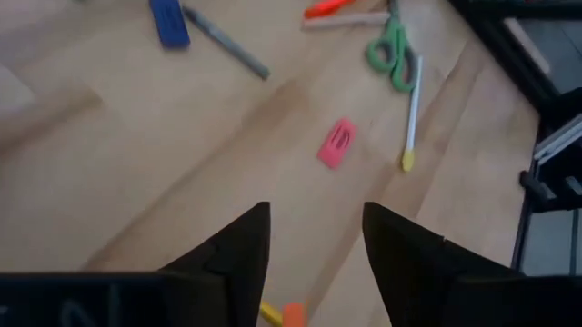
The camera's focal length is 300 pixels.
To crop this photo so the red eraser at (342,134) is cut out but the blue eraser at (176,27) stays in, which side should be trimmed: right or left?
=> Right
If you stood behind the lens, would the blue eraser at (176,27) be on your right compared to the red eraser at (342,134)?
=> No
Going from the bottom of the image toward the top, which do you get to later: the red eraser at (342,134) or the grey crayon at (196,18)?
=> The grey crayon
